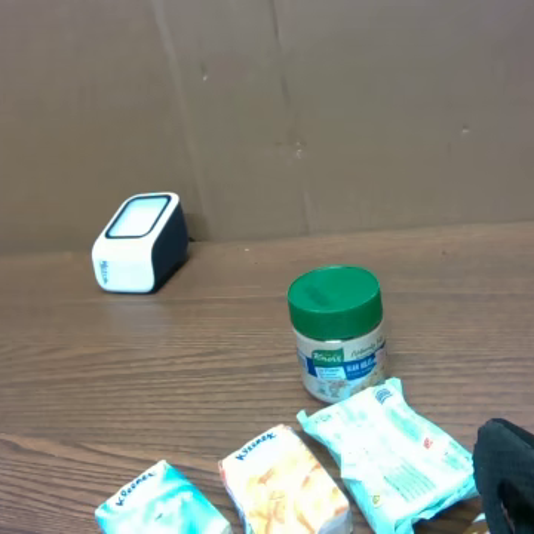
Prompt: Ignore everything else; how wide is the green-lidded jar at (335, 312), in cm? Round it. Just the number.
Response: 6

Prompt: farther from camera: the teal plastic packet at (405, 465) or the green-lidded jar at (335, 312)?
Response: green-lidded jar

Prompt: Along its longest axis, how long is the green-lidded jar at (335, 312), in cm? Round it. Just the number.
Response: 9

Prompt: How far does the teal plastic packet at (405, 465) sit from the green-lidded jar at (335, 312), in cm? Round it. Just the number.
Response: 10

